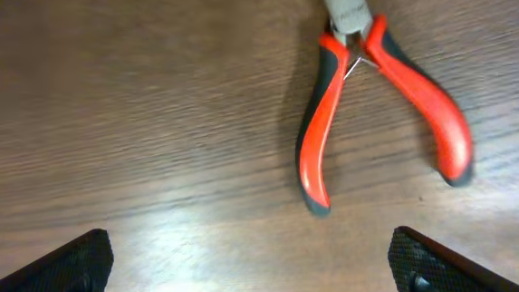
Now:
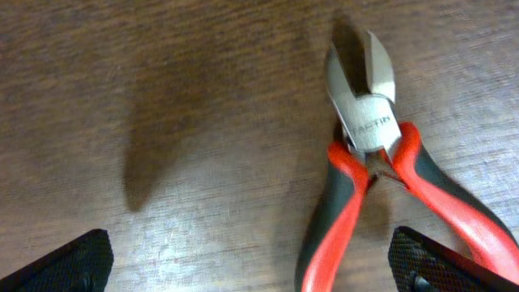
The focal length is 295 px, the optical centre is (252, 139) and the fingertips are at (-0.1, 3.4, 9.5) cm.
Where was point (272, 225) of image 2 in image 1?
[277, 112]
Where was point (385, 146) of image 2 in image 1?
[360, 30]
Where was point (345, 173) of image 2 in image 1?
[331, 52]
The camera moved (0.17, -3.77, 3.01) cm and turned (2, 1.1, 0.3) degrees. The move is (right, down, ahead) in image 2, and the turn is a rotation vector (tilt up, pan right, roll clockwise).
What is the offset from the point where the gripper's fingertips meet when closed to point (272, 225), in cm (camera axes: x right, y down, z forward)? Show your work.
Same point in image 1: (277, 112)
Lens distortion: small
With the camera's turn undone = (277, 112) rotated by (-2, -1.1, -0.3) degrees = (271, 122)
Disparity in y = 122 - 225 = -103 px
Pixels from centre = 122 - 139 = -17 px
Depth = (focal length * move down - pixels from centre * move ahead) / disparity = (295 * (-3.77) - (-17) * 3.01) / (-103) = (-1112.15 - (-51.17)) / (-103) = -1060.98 / (-103) = 10.3 cm
Right of the camera = (x - centre x) * depth / focal length = (272 - 252) * 10.3 / 295 = 0.7 cm
Down from the camera = (y - centre y) * depth / focal length = (225 - 139) * 10.3 / 295 = 3.0 cm
From the fingertips = (right, down, depth) - fingertips = (0.7, 3.0, 10.3) - (-0.1, 3.4, 9.5) = (0.8, -0.4, 0.8) cm
Is that point where the fingertips would close? maybe
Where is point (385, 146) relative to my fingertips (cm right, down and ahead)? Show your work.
Same point in image 1: (360, 30)
Lens distortion: small
With the camera's turn undone = (360, 30) rotated by (-2, -1.1, -0.3) degrees = (352, 42)
Disparity in y = 42 - 146 = -104 px
Pixels from centre = 42 - 139 = -97 px
Depth = (focal length * move down - pixels from centre * move ahead) / disparity = (295 * (-3.77) - (-97) * 3.01) / (-104) = (-1112.15 - (-291.97)) / (-104) = -820.18 / (-104) = 7.9 cm
Right of the camera = (x - centre x) * depth / focal length = (385 - 252) * 7.9 / 295 = 3.6 cm
Down from the camera = (y - centre y) * depth / focal length = (146 - 139) * 7.9 / 295 = 0.2 cm
From the fingertips = (right, down, depth) - fingertips = (3.6, 0.2, 7.9) - (-0.1, 3.4, 9.5) = (3.7, -3.2, -1.6) cm
Is that point where the fingertips would close? no
